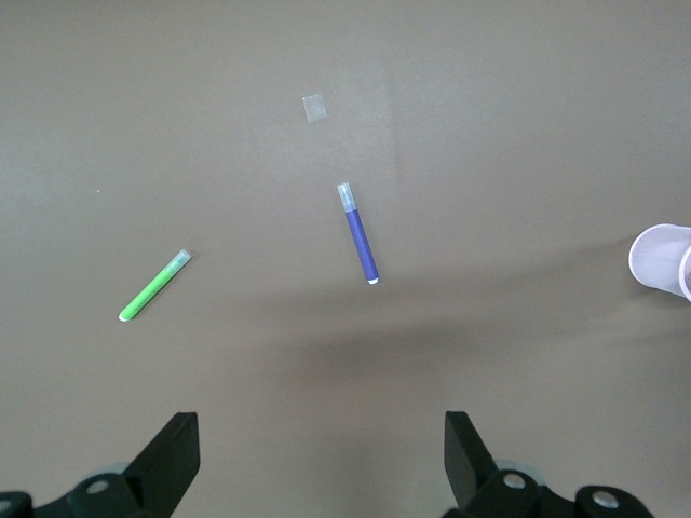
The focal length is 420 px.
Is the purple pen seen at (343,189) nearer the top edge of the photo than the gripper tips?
yes
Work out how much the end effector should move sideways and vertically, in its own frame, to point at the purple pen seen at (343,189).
right 0.3 cm and up 12.3 cm
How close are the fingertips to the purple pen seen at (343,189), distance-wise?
39.0 cm
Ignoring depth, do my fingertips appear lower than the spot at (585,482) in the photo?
no
